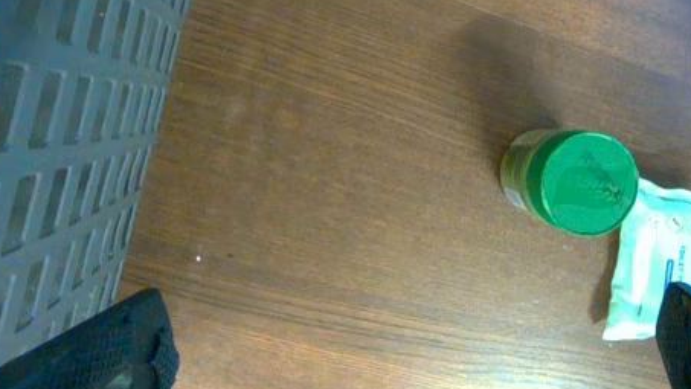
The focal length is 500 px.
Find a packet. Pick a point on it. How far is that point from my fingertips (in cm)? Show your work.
Where the fingertips would meet: at (413, 313), depth ≈ 9.5 cm
Packet: at (671, 226), depth ≈ 38.1 cm
Forward = object depth - fingertip depth = 38.1 - 9.5 = 28.6 cm
Right of the fingertips ≈ 19.7 cm
Down from the fingertips ≈ 3.4 cm
Total distance = sqrt(forward^2 + right^2 + down^2) = sqrt(28.6^2 + 19.7^2 + 3.4^2) = 34.9 cm
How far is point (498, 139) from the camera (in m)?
0.388
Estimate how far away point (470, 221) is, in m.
0.386
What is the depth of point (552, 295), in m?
0.397
